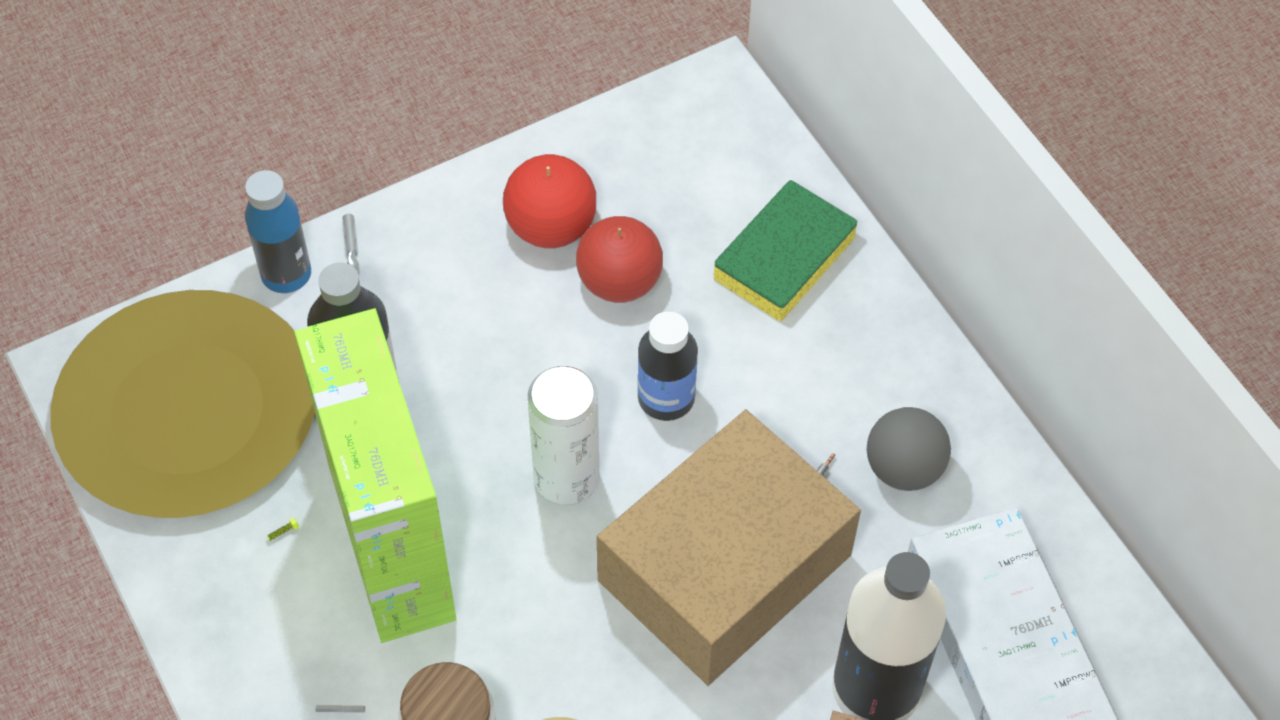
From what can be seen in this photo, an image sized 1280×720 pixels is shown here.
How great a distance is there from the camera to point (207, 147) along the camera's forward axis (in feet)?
9.73

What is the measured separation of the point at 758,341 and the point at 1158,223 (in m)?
1.36

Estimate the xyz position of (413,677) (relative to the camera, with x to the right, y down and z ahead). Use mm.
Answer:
(-157, 220, 1421)

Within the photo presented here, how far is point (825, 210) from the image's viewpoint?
5.760 ft

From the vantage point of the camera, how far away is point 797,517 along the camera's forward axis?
5.057ft

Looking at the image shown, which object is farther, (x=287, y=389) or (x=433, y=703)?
(x=287, y=389)

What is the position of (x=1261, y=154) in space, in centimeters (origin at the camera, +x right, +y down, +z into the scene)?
(90.2, -29.8, 297.4)

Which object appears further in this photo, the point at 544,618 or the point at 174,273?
the point at 174,273

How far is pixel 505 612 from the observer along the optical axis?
1586 mm

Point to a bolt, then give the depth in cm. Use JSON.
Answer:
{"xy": [283, 529], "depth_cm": 161.4}

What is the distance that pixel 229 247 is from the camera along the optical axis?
113.17 inches

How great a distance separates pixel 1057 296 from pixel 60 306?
5.463 feet

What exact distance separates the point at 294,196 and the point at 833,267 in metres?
1.35

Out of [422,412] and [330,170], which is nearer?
[422,412]

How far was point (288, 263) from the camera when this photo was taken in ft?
5.59

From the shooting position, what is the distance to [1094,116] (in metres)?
3.01

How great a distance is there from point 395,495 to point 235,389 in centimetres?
33.1

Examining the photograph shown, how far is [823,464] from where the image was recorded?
1.65 meters
